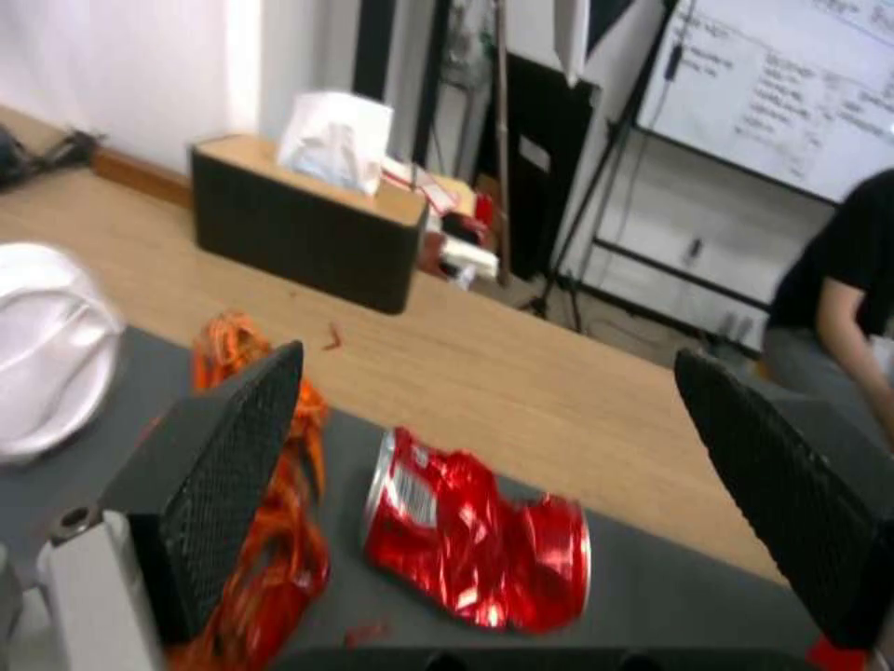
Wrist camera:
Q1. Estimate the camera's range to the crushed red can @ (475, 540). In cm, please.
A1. The crushed red can @ (475, 540) sits about 24.8 centimeters away.

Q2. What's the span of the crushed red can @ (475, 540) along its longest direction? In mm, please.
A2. That's around 126 millimeters.

